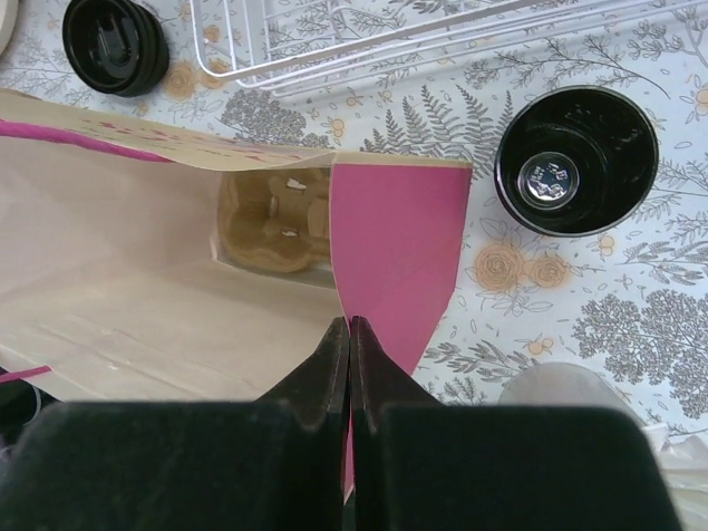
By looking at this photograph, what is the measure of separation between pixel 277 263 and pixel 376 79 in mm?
190

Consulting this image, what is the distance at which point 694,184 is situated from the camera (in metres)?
0.343

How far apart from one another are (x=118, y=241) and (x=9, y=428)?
362 mm

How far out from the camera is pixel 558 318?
374 mm

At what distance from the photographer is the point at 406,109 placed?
39.5cm

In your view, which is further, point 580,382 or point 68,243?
point 580,382

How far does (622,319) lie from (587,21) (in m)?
0.246

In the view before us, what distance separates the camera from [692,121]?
340 mm

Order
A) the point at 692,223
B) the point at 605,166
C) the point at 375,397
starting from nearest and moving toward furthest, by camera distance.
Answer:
the point at 375,397 → the point at 605,166 → the point at 692,223

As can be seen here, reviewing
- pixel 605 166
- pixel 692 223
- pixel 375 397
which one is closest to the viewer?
pixel 375 397

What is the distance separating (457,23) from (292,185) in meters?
0.201

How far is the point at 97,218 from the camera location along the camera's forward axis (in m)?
0.261

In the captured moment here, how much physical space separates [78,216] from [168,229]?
74mm

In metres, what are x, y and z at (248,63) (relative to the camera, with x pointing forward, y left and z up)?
(0.431, 0.104, 0.199)

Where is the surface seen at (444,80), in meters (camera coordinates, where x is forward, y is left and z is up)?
(0.386, -0.079, 0.162)

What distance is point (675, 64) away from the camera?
34.1cm

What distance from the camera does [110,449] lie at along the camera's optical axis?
3.2 centimetres

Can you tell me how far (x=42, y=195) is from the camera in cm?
22.7

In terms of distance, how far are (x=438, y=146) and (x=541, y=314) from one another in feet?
0.563

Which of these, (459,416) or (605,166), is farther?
(605,166)

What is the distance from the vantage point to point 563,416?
0.033 metres

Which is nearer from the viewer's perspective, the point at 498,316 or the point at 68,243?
the point at 68,243

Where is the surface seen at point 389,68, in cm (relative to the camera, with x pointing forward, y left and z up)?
(39.6, -3.2, 17.8)
